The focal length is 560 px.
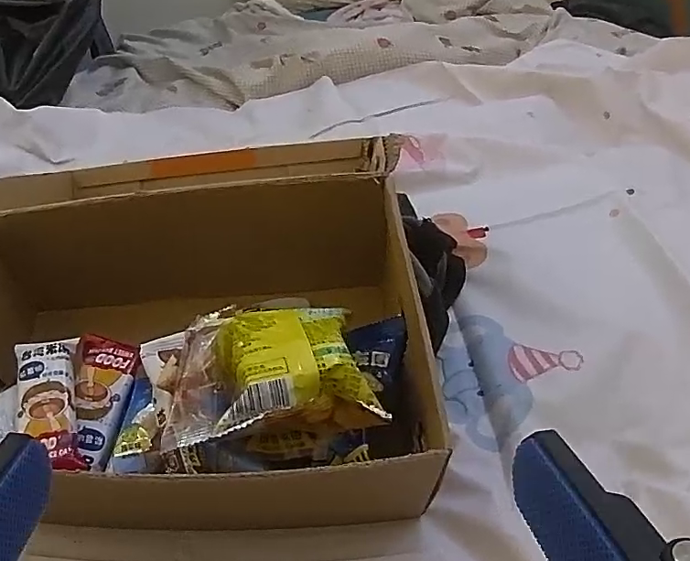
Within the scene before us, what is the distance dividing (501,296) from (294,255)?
161mm

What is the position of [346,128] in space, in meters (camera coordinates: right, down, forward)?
(0.004, -0.204, 0.744)

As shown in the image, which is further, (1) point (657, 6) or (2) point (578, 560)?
(1) point (657, 6)

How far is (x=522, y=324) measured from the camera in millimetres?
387

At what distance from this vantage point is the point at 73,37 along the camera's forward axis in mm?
762

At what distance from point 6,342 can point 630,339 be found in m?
0.43

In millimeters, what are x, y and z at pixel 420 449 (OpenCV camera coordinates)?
(38, 83, 270)

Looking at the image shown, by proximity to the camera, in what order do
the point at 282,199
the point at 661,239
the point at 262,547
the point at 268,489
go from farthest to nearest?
the point at 661,239 → the point at 282,199 → the point at 262,547 → the point at 268,489

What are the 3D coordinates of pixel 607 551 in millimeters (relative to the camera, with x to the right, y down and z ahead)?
(41, 41, 73)

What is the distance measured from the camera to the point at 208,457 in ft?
0.86

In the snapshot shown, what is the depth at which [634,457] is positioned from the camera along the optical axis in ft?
0.94

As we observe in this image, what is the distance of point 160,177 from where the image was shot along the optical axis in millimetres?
497

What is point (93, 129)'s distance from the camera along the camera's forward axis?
2.426ft

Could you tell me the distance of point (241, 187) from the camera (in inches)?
13.05

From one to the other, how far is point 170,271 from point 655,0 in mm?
1288

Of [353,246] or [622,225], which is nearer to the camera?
[353,246]

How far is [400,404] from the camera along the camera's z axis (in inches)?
12.12

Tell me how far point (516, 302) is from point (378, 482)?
21.7cm

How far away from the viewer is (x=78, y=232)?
342 mm

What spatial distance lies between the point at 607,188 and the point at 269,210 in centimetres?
34.6

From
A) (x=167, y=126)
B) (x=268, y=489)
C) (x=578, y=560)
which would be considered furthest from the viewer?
(x=167, y=126)

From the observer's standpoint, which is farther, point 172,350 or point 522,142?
point 522,142

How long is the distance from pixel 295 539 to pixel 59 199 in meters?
0.36
